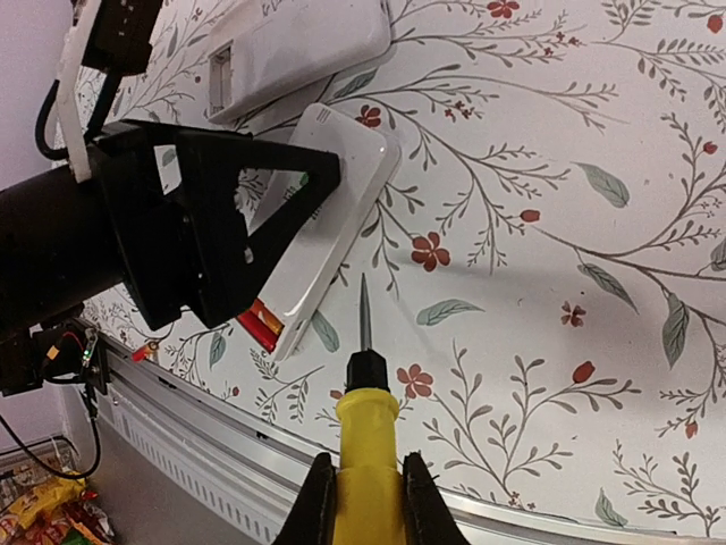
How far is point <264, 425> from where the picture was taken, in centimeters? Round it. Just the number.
24
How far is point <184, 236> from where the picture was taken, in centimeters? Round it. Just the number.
12
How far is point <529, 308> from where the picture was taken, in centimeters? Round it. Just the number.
15
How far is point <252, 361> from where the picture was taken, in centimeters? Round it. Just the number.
24
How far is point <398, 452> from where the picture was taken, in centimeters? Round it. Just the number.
19
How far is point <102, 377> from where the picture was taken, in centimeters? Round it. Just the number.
37
